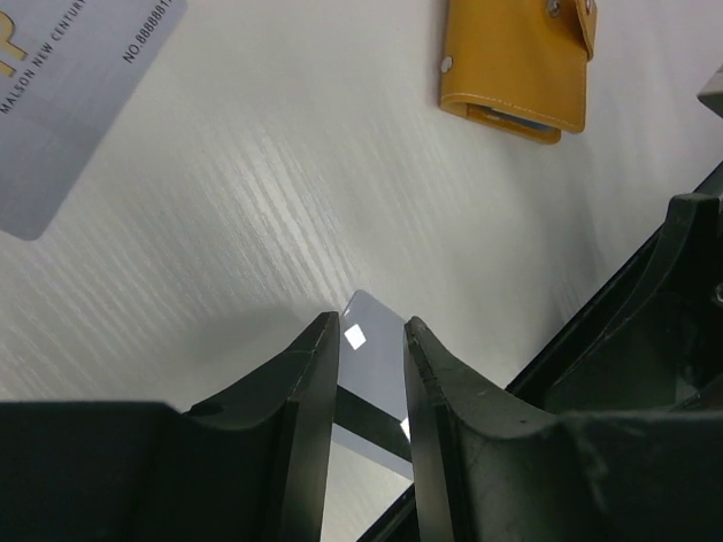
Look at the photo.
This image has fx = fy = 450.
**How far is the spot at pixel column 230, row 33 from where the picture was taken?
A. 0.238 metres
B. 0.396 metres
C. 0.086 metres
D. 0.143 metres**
D.

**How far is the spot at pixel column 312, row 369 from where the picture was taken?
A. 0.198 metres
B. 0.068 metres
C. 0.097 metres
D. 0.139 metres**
C.

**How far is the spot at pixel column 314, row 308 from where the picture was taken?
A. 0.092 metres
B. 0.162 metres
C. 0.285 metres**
B.

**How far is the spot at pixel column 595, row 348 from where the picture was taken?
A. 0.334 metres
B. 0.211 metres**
B.

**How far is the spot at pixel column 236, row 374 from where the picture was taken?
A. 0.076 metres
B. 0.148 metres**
B.

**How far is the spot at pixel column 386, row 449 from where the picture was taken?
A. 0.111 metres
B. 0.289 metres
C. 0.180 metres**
C.

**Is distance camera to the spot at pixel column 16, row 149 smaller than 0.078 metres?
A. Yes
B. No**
B.

